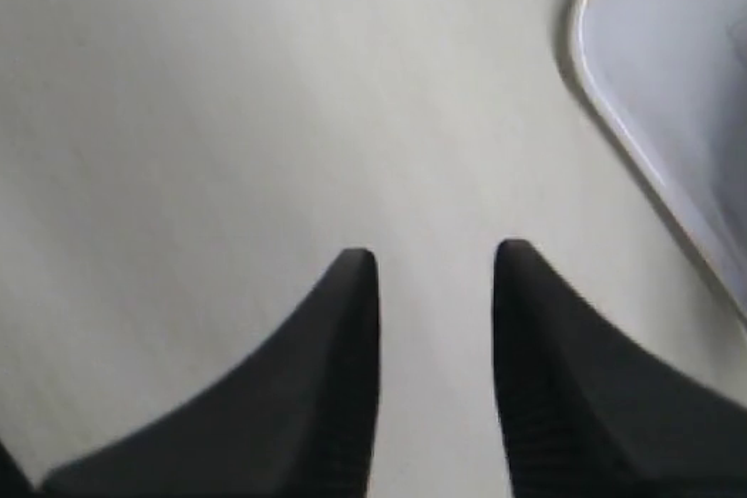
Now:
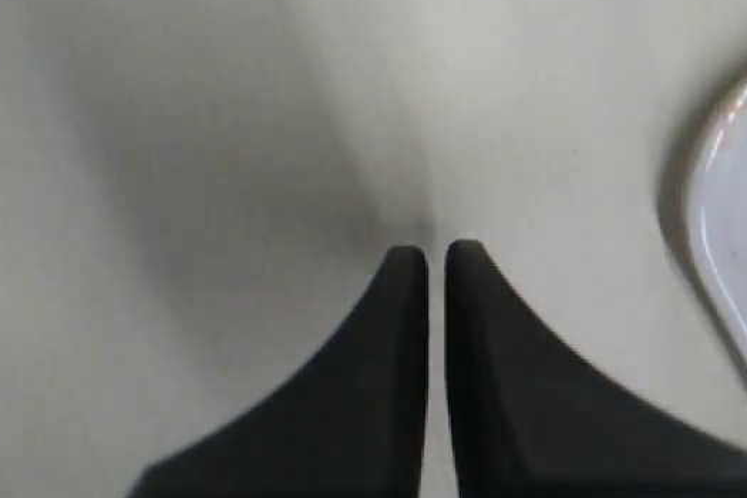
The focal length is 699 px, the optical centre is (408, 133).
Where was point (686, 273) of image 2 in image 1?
[579, 96]
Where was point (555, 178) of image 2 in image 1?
[483, 40]
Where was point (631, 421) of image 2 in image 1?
on the gripper
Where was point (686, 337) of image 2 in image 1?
[585, 140]
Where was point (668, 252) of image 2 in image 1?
[564, 82]
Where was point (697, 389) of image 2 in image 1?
[599, 176]
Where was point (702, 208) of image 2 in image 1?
[582, 49]
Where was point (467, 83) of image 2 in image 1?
out of view
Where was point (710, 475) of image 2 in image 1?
on the gripper
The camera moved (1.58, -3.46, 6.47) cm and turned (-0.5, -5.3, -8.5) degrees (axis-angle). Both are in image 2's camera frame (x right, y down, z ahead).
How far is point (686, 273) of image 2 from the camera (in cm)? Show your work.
Same point in image 1: (579, 96)
Lens distortion: small
Without the rotation = (579, 96) rotated by (0.5, 5.3, 8.5) degrees = (653, 120)
Parallax in y = 120 − 273 = -153 px
Pixels from centre = 120 − 133 = -13 px
Depth = (focal length × move down − pixels from centre × move ahead) ÷ parallax = (699 × (-3.46) − (-13) × 6.47) ÷ (-153) = (-2418.54 − (-84.11)) ÷ (-153) = -2334.43 ÷ (-153) = 15.3 cm
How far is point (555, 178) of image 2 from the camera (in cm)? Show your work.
Same point in image 1: (483, 40)
Lens distortion: small
Without the rotation = (483, 40) rotated by (0.5, 5.3, 8.5) degrees = (563, 49)
Parallax in y = 49 − 178 = -129 px
Pixels from centre = 49 − 133 = -84 px
Depth = (focal length × move down − pixels from centre × move ahead) ÷ parallax = (699 × (-3.46) − (-84) × 6.47) ÷ (-129) = (-2418.54 − (-543.48)) ÷ (-129) = -1875.06 ÷ (-129) = 14.5 cm
